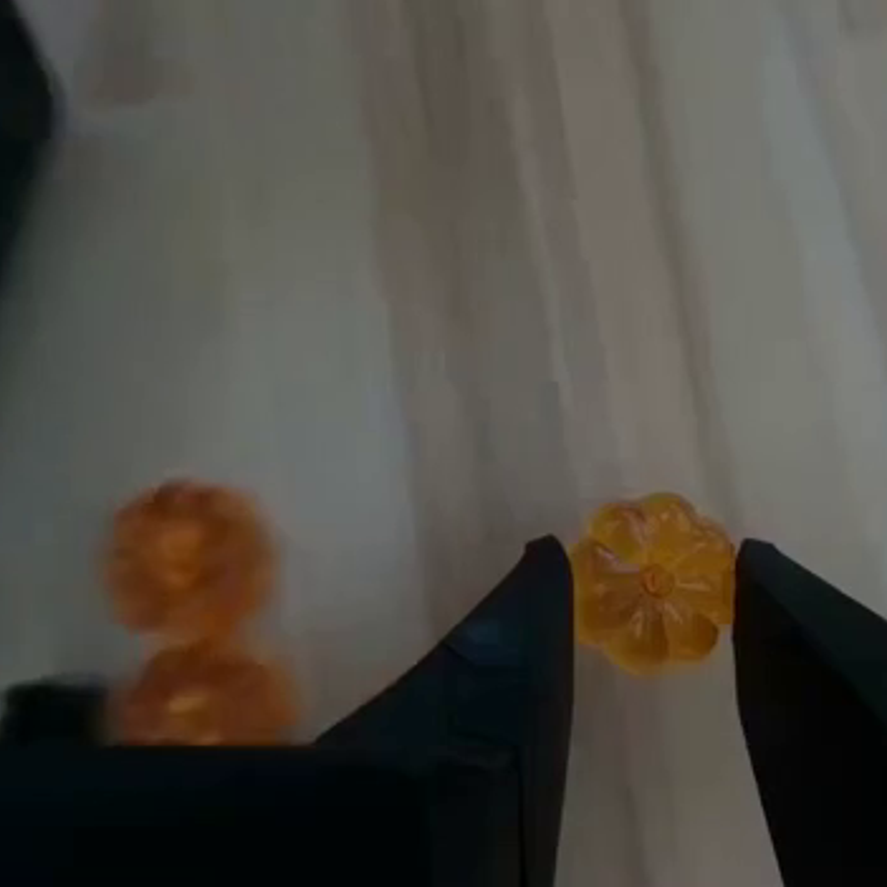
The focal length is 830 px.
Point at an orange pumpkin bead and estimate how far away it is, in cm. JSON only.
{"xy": [190, 549], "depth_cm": 12.5}
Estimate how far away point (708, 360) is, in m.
0.141
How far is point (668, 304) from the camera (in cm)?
14.2
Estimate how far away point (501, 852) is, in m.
0.057
